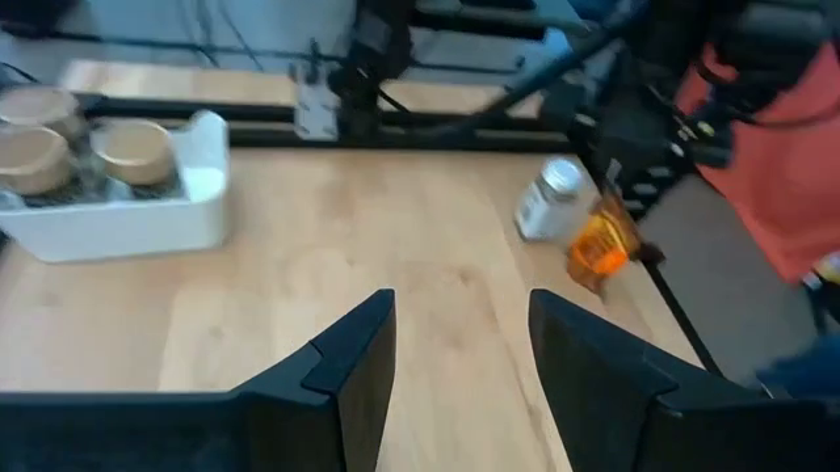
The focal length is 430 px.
<question>Say the depth of the white tray.
A: 31 inches B: 22 inches C: 15 inches</question>
<answer>C: 15 inches</answer>
<question>Does the width of the white-capped jar at (x=546, y=210) exceed 5 inches?
A: No B: Yes</question>
<answer>A: No</answer>
